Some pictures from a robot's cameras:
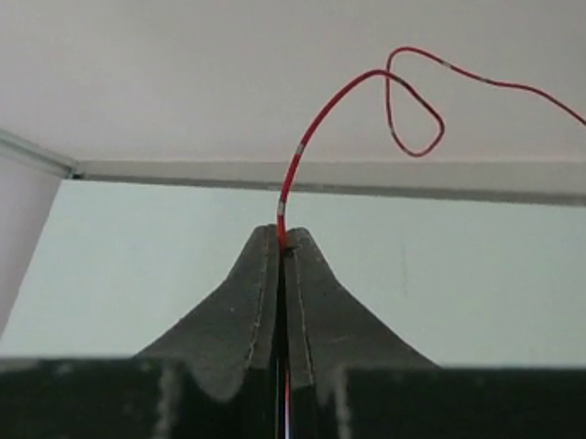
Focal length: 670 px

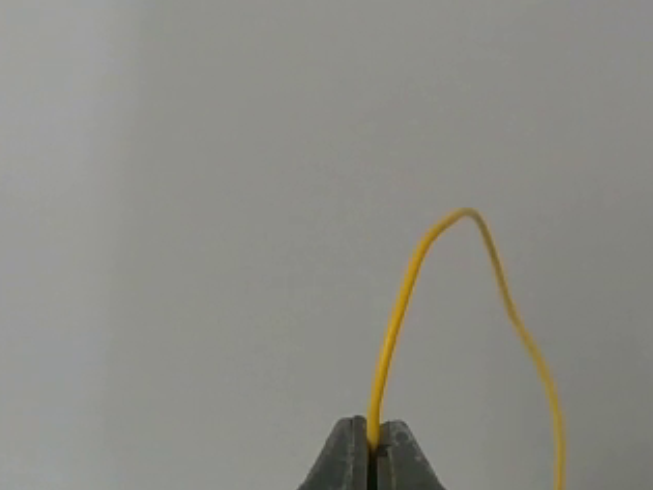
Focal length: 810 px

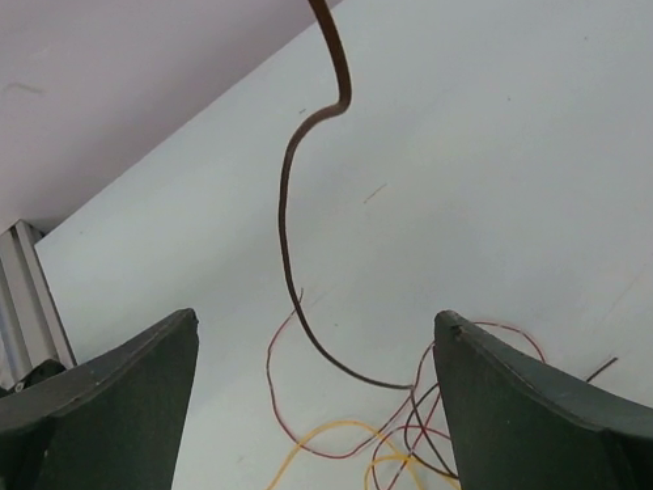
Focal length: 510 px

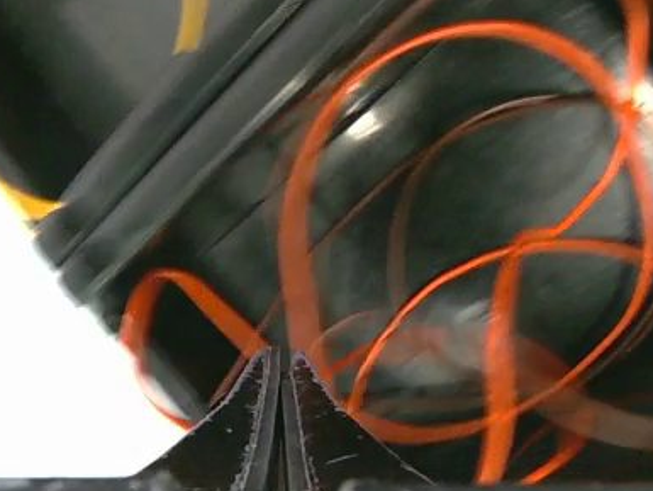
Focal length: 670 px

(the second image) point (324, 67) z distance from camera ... 411 mm
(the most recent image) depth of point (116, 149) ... 139 mm
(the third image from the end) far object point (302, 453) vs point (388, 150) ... point (302, 453)
